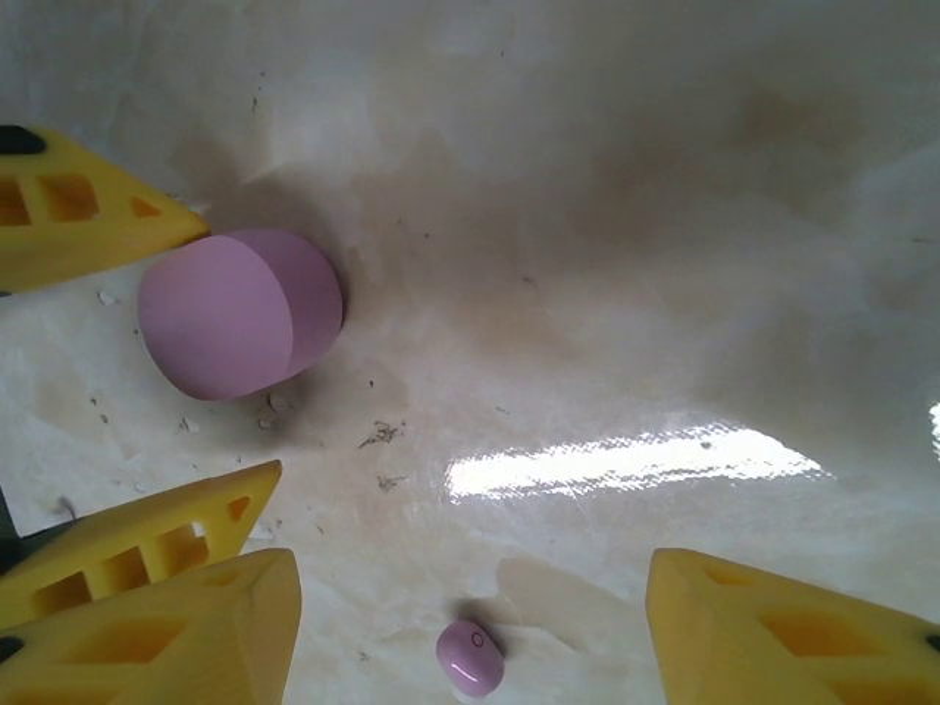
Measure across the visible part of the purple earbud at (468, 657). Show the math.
Real size: about 1.7 cm
Edge pixels: (447, 675), (494, 637)
Size in the image = sqrt((494 - 447)^2 + (675 - 637)^2) = 60 px
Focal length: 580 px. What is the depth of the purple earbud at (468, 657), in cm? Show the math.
Depth = focal length * real size / size in the image = 580 * 1.7 / 60 = 16.4 cm
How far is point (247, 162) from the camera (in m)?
0.16
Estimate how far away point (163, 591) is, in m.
0.07
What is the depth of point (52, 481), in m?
0.27
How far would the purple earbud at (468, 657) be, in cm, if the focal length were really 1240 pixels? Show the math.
Depth = focal length * real size / size in the image = 1240 * 1.7 / 60 = 35.1 cm
